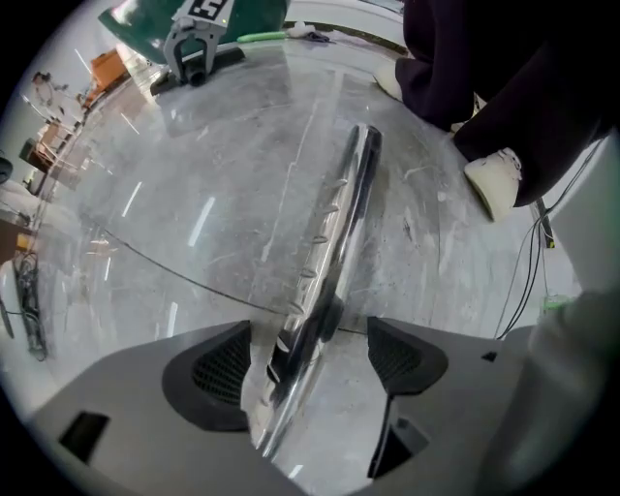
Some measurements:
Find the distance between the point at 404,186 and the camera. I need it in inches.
5.3 in.
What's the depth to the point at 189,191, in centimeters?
11.1 cm.
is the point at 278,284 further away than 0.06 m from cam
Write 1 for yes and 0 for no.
1
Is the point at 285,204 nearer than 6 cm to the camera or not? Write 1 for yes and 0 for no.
0
